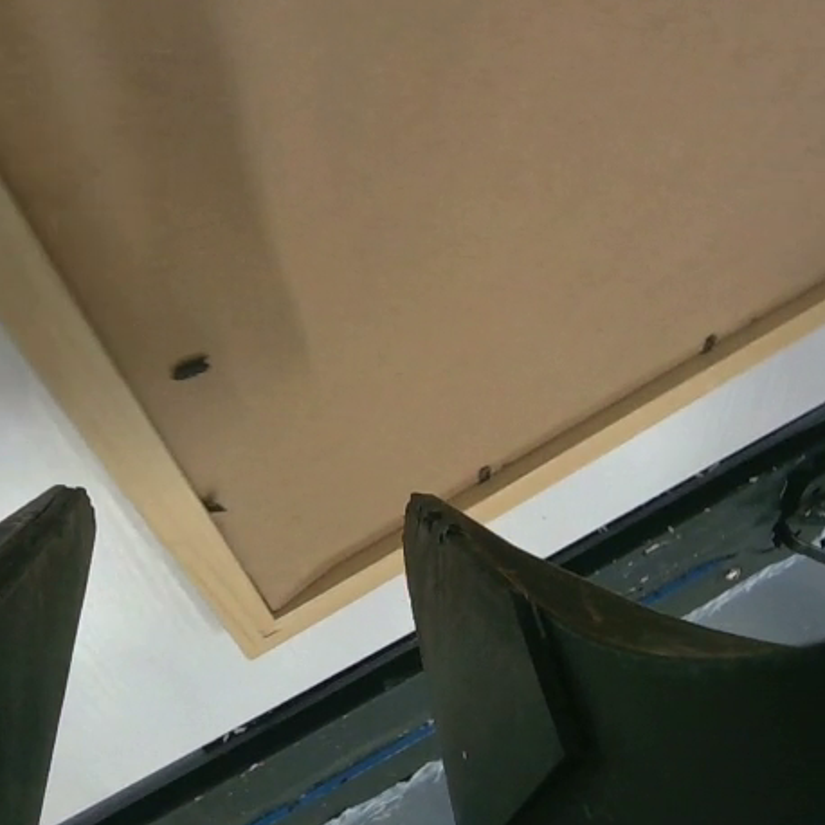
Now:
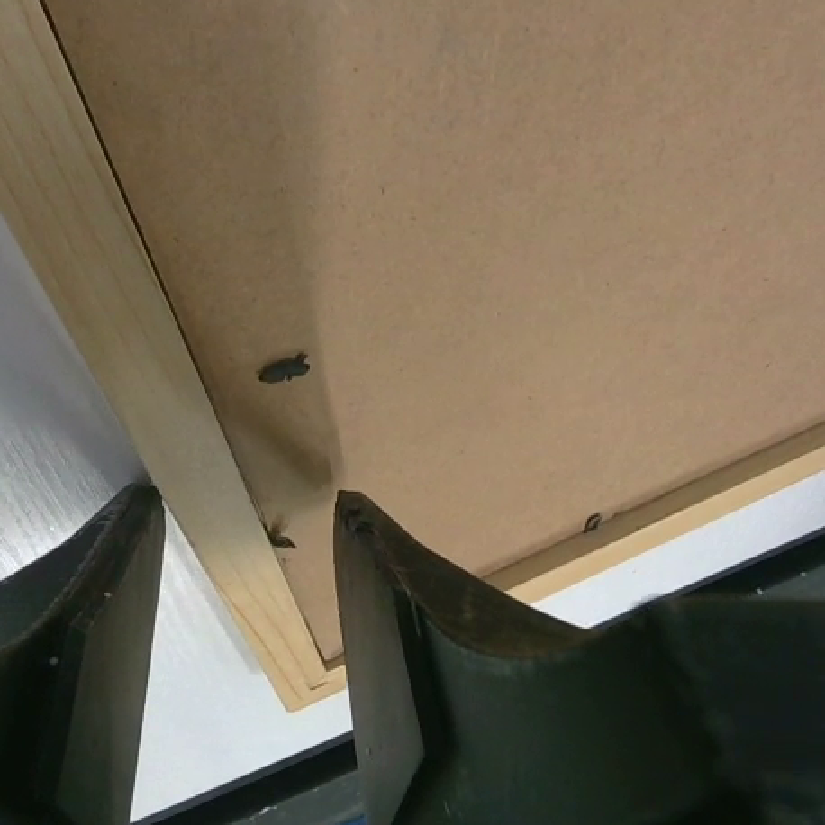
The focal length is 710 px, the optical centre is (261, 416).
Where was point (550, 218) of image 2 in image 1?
[377, 235]
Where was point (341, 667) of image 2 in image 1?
[290, 616]
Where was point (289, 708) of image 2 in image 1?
[249, 656]
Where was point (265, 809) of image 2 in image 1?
[253, 766]
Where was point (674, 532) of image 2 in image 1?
[558, 475]
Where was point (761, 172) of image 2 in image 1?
[541, 182]
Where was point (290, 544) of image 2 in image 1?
[222, 509]
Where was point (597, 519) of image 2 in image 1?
[487, 471]
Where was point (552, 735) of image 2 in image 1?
on the gripper
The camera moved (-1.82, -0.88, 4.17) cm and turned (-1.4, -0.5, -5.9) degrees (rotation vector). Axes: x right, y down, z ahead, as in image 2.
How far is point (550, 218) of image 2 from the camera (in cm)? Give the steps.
Match in image 1: (377, 235)
Lens distortion: small
Without the rotation = (377, 235) rotated by (1.4, 0.5, 5.9) degrees = (403, 229)
Parallax in x = 403 − 550 = -147 px
Pixels from centre = 403 − 261 = 142 px
Depth = (focal length × move right − pixels from centre × move ahead) ÷ parallax = (710 × (-1.82) − 142 × 4.17) ÷ (-147) = (-1292.2 − 592.14) ÷ (-147) = -1884.34 ÷ (-147) = 12.8 cm
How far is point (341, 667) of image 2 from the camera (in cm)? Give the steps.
Match in image 1: (290, 616)
Lens distortion: small
Without the rotation = (290, 616) rotated by (1.4, 0.5, 5.9) degrees = (276, 600)
Parallax in y = 600 − 667 = -67 px
Pixels from centre = 600 − 416 = 184 px
Depth = (focal length × move down − pixels from centre × move ahead) ÷ parallax = (710 × (-0.88) − 184 × 4.17) ÷ (-67) = (-624.8 − 767.28) ÷ (-67) = -1392.08 ÷ (-67) = 20.8 cm
